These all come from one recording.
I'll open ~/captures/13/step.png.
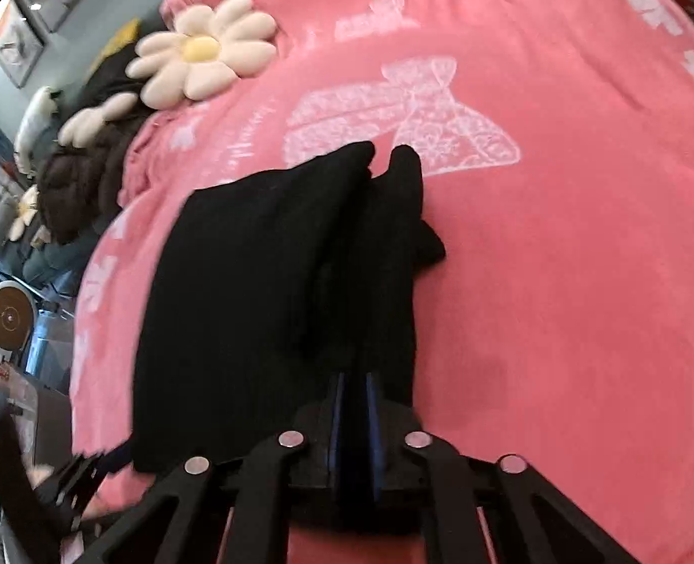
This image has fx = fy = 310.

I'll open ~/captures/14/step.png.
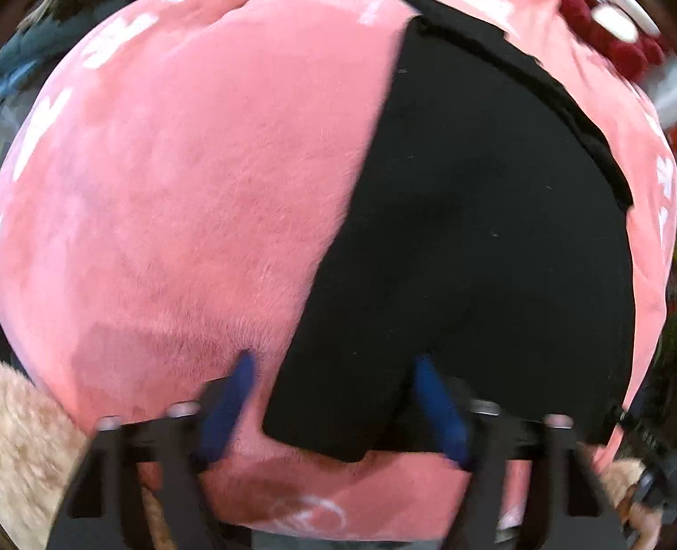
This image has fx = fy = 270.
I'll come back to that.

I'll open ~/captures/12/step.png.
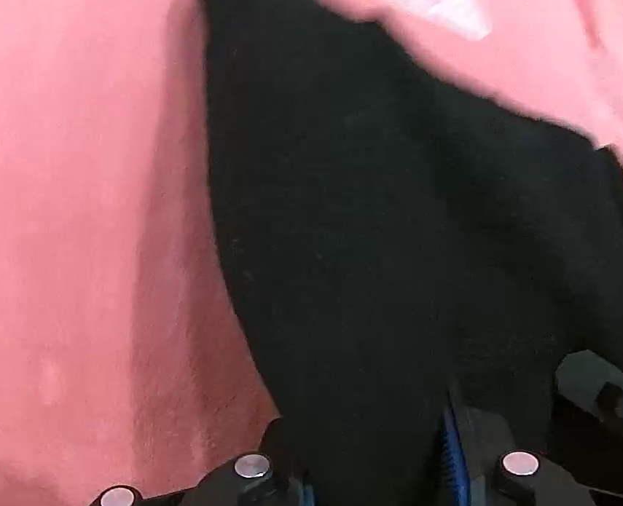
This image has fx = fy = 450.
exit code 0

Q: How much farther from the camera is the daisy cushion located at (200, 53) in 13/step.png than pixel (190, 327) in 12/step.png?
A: 56.2 cm
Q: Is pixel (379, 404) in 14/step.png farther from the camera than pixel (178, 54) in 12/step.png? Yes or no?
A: no
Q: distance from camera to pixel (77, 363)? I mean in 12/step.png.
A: 13.2 cm
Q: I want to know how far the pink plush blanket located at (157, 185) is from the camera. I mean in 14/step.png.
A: 12.5 cm
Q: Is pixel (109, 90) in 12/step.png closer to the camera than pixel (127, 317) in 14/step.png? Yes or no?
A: no
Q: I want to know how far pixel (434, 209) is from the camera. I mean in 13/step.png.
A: 20.5 cm
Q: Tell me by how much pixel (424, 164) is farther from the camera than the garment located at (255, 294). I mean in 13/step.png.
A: 6.4 cm
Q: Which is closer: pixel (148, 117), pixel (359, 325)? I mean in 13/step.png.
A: pixel (359, 325)
